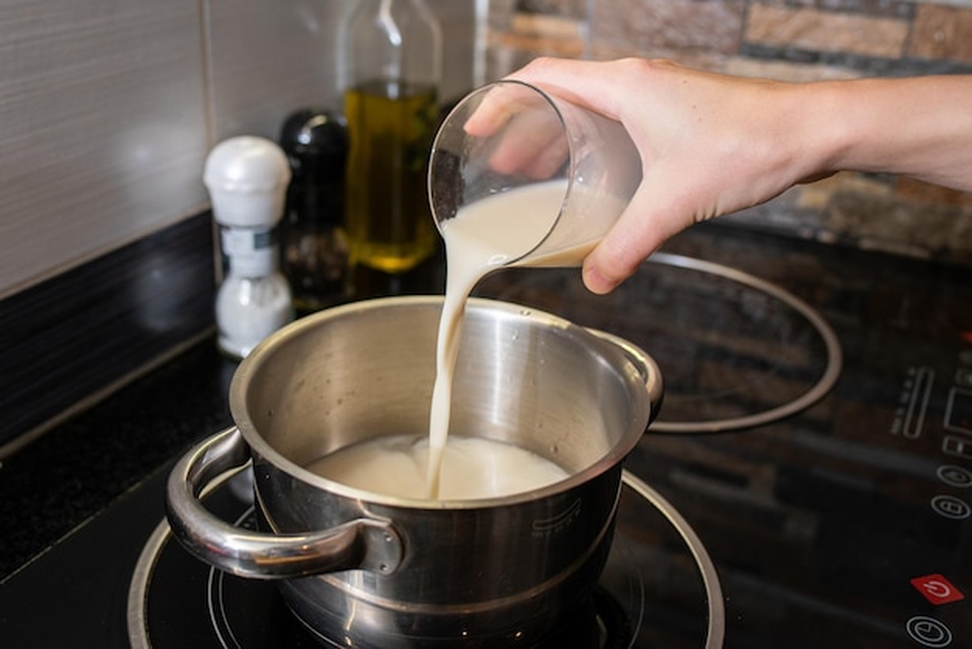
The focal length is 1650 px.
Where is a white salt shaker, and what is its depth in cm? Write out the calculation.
Position in the image: (249, 239)
Edge pixels: (246, 135), (250, 350)
Span in the image = sqrt((250 - 246)**2 + (350 - 135)**2) = 215 px
Real span ~ 11.4 cm
Depth = focal length * real span / span in the image = 1650 * 11.4 / 215 = 87.5 cm
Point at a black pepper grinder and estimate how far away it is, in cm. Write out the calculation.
Position in the image: (315, 210)
Edge pixels: (314, 109), (315, 309)
Span in the image = sqrt((315 - 314)**2 + (309 - 109)**2) = 200 px
Real span ~ 11.4 cm
Depth = focal length * real span / span in the image = 1650 * 11.4 / 200 = 94.0 cm
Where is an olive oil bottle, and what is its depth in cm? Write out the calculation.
Position in the image: (390, 174)
Edge pixels: (388, 272), (390, 83)
Span in the image = sqrt((390 - 388)**2 + (272 - 83)**2) = 189 px
Real span ~ 11.4 cm
Depth = focal length * real span / span in the image = 1650 * 11.4 / 189 = 99.5 cm
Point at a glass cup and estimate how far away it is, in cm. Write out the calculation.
Position in the image: (533, 171)
Edge pixels: (437, 137), (628, 202)
Span in the image = sqrt((628 - 437)**2 + (202 - 137)**2) = 202 px
Real span ~ 9.3 cm
Depth = focal length * real span / span in the image = 1650 * 9.3 / 202 = 76.0 cm
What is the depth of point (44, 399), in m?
0.830
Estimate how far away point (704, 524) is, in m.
0.790
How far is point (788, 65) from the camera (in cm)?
108.1
